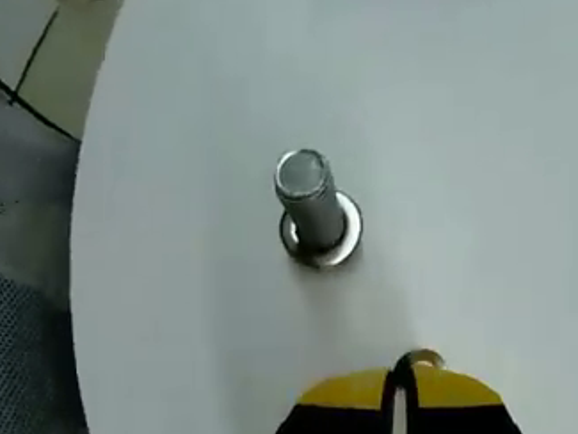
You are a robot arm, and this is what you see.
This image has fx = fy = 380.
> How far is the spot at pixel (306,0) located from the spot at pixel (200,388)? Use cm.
~26.0 centimetres
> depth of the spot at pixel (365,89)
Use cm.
~20.6 centimetres
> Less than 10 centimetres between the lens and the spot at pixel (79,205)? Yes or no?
No
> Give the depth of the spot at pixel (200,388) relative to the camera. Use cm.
~16.4 centimetres
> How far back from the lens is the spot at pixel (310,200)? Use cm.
~11.7 centimetres
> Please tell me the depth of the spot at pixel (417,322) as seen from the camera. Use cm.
~15.4 centimetres
